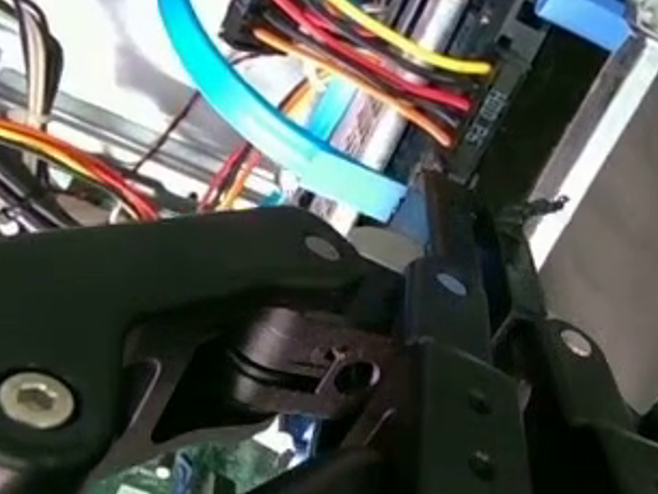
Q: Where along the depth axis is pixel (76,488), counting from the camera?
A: 7 cm.
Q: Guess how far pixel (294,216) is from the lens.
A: 12 cm.
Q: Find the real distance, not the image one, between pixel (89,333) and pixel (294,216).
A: 4 cm.
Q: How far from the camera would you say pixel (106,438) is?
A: 7 cm.
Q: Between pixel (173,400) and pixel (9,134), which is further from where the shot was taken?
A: Pixel (9,134).
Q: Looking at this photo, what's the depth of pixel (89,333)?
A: 8 cm.
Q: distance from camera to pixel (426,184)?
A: 15 cm.
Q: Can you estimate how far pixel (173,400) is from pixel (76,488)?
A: 3 cm.
